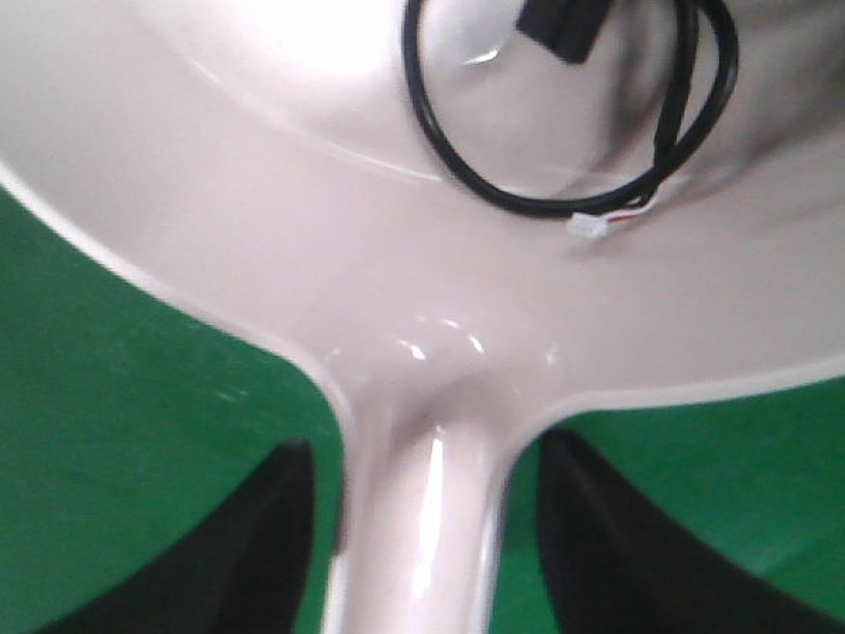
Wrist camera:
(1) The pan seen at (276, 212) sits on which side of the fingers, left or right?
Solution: left
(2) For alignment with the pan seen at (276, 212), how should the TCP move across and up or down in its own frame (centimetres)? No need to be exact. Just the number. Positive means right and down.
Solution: -3, -4
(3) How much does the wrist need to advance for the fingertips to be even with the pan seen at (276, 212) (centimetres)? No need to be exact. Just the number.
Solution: 3
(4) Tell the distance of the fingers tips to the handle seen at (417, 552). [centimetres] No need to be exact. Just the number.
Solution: 1
